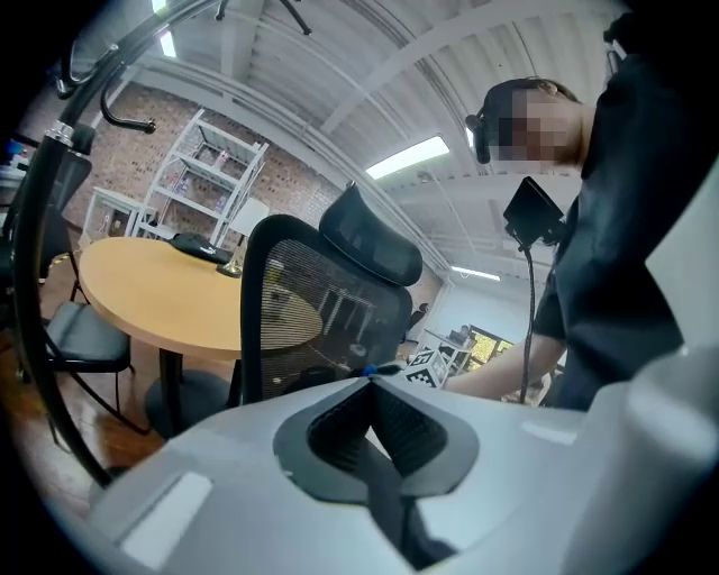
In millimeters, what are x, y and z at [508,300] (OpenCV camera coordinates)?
(3485, 233, 3373)

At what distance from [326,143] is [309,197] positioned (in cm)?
86.1

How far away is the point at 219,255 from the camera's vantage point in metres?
0.773

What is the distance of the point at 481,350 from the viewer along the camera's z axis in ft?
11.921

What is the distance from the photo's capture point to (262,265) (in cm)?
24.0

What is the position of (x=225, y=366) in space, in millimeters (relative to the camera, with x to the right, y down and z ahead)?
(-1028, 565, 993)

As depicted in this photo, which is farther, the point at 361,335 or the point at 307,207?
the point at 307,207

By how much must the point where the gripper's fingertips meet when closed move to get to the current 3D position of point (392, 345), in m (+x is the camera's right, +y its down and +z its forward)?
(0.086, 0.124, 0.423)

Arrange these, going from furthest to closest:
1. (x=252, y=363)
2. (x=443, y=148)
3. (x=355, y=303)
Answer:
(x=443, y=148) → (x=355, y=303) → (x=252, y=363)

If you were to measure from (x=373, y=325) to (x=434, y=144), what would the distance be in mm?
1649

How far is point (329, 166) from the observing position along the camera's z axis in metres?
2.411

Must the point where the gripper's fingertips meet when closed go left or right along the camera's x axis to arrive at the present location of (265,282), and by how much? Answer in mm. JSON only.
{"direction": "left", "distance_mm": 164}

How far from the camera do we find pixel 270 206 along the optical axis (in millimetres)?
2187

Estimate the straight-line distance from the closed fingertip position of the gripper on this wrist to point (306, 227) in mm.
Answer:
268

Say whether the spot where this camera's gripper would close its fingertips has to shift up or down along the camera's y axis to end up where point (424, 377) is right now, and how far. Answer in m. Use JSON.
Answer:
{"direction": "down", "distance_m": 0.130}

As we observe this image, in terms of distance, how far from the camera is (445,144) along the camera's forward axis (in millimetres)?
1097

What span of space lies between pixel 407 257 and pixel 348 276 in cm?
19.9

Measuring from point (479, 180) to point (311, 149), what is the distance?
2481 mm

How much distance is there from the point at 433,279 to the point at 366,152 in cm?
355.5

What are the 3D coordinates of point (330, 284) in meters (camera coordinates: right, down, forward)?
(-0.069, -0.013, 0.353)

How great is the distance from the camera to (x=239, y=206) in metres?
1.933

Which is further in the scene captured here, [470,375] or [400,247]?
[400,247]

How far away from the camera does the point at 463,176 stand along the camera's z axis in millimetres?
1876

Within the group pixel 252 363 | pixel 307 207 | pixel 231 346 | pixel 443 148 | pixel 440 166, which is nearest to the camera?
pixel 252 363

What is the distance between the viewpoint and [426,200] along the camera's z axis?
7.796 ft

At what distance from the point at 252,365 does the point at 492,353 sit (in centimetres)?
480.4

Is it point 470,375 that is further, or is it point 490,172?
point 490,172
